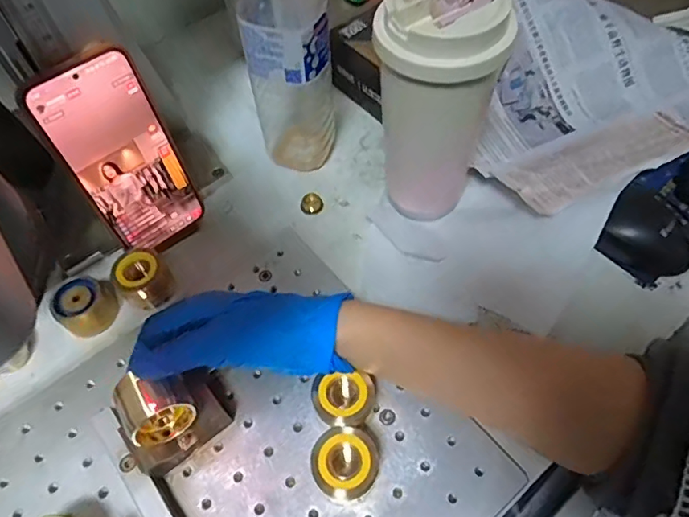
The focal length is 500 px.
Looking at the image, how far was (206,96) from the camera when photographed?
1.822ft

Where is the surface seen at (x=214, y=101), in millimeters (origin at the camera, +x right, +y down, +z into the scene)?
(-143, -173, 549)

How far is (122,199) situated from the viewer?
0.390 m

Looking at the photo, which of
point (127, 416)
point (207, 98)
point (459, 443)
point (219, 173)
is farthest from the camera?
point (207, 98)

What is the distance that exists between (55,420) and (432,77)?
351 millimetres

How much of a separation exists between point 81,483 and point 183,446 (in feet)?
0.249

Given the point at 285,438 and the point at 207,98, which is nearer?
the point at 285,438

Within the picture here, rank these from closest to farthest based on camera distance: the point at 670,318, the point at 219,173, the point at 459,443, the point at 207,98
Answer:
the point at 459,443 < the point at 670,318 < the point at 219,173 < the point at 207,98

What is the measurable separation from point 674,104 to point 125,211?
517 mm

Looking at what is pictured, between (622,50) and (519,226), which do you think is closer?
(519,226)

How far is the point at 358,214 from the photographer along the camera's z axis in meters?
0.447

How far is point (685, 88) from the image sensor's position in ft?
1.643

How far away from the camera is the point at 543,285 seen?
0.396 metres

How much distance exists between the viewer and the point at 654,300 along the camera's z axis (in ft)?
1.311

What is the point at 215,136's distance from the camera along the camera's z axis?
1.696 ft

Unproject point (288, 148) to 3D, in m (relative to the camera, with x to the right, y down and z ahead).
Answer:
(-0.055, -0.107, 0.486)

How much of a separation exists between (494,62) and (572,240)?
0.171 metres

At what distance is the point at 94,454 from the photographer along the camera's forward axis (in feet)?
1.135

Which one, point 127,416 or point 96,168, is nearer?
point 127,416

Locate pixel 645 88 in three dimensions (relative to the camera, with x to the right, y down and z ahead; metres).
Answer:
(0.299, -0.168, 0.498)

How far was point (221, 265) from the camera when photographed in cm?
42.5

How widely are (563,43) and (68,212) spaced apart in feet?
1.567

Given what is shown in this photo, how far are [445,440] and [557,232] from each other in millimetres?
188
